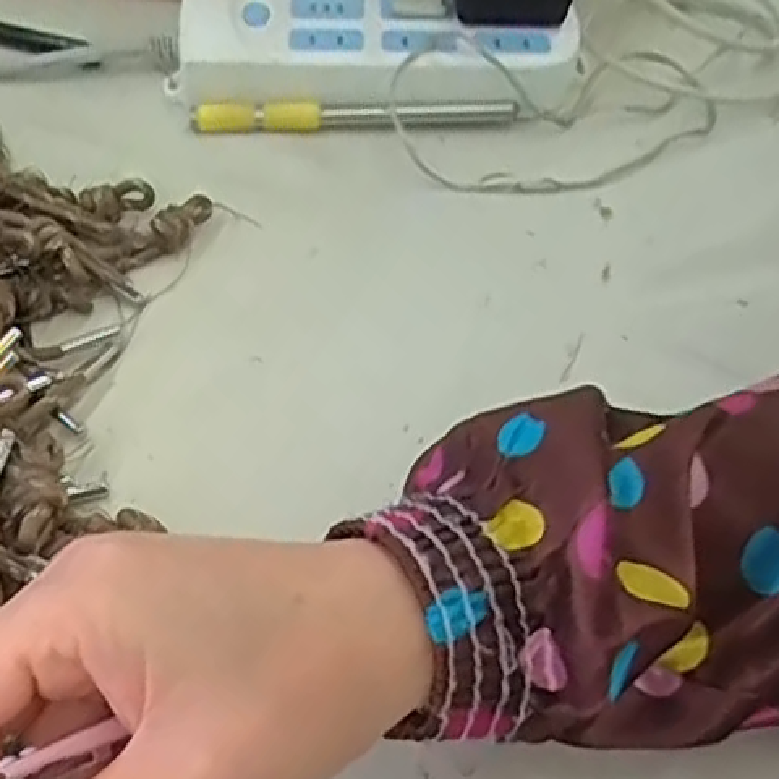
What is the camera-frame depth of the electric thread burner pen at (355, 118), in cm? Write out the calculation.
Edge pixels: (191, 118), (519, 118)
True size parallel to the image plane ≈ 15.0 cm
Size in pixels = 519 - 191 = 328 px
Focal length ≈ 950 px
Distance = focal length · true size / size in pixels = 950 · 15.0 / 328 = 43.4 cm
